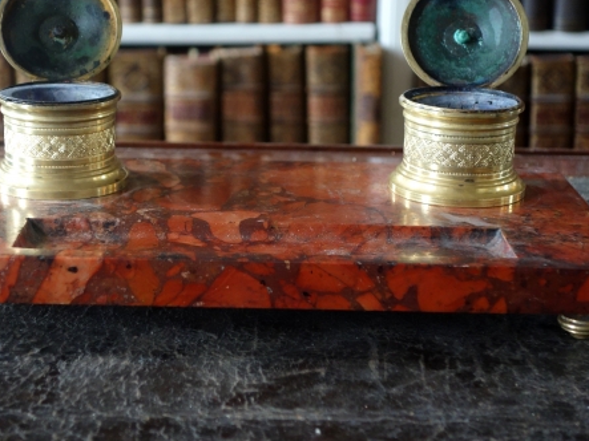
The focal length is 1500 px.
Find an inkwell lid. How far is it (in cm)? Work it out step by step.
Position in the image: (464, 32)
Endpoints: (402, 32), (527, 31)
Apparent span = sqrt((527 - 402)^2 + (32 - 31)^2) = 125 px
Physical span: about 5.7 cm
Depth = focal length * physical span / apparent span = 1500 * 5.7 / 125 = 68.4 cm
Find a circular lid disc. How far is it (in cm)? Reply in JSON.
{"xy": [59, 25], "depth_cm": 68.9}
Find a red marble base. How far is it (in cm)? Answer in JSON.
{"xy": [263, 246], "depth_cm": 60.7}
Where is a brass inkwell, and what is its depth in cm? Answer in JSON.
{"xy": [462, 93], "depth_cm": 68.5}
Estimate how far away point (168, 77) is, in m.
0.94
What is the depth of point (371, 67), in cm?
95.6
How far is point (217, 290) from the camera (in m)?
0.59
